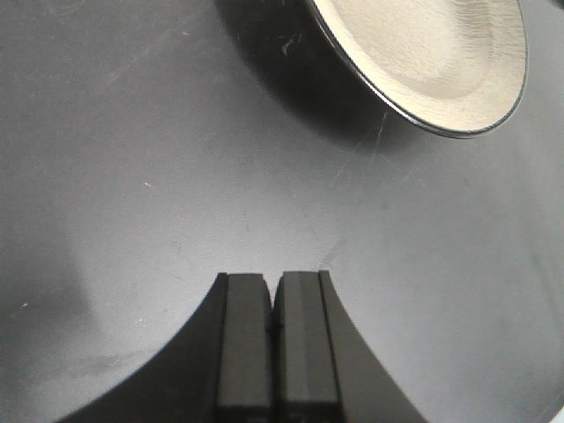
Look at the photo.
Any idea how far the spot at pixel (37, 401) is from the spot at pixel (434, 93) (centimeters)? Answer: 28.3 centimeters
So how far away from us is the spot at pixel (383, 189) in this picture (centimeters)? Answer: 30.1 centimeters
Can you tell if the spot at pixel (523, 185) is closer to the camera than the spot at pixel (37, 401)? Answer yes or no. Answer: no
depth check: the spot at pixel (54, 253) beyond the spot at pixel (542, 237)? Answer yes or no. Answer: no
